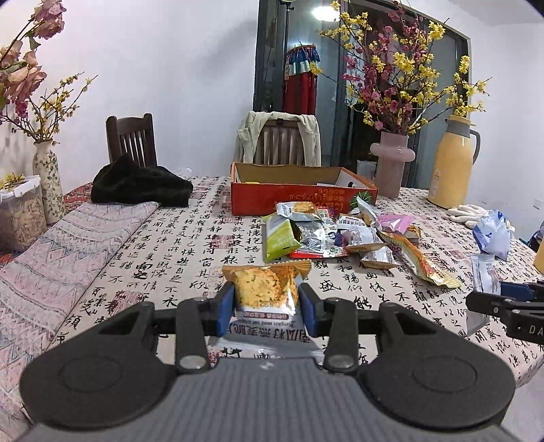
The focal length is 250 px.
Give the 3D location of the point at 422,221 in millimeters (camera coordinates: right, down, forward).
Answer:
(388, -11, 557)

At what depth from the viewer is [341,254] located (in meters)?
0.379

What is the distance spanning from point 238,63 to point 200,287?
6.476ft

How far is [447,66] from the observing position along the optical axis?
180.0 cm

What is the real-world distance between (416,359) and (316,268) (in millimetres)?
311

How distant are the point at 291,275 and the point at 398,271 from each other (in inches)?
11.36

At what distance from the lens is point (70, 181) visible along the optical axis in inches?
24.46

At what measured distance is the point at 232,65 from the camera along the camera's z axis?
1716 millimetres

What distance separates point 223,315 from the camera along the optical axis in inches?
3.93

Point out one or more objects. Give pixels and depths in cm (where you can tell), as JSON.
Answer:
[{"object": "folded cloth", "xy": [61, 252], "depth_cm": 32.3}, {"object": "oat crisp packet", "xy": [264, 289], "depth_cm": 13.3}, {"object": "jar", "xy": [20, 218]}, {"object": "patterned vase", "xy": [49, 184]}, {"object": "black garment", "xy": [139, 185], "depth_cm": 54.2}, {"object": "open red cardboard box", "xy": [299, 196], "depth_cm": 51.4}]

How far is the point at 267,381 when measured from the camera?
5.3cm

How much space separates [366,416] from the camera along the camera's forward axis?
0.129 ft

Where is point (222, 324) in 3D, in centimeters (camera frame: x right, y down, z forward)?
(-1.8, 4.0, 9.6)

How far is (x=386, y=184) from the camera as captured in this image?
0.721 m

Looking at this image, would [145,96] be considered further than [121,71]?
Yes

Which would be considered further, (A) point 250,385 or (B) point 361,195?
(B) point 361,195

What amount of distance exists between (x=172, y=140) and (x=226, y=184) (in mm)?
1144

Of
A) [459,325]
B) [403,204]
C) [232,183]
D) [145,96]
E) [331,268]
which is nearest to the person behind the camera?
[459,325]
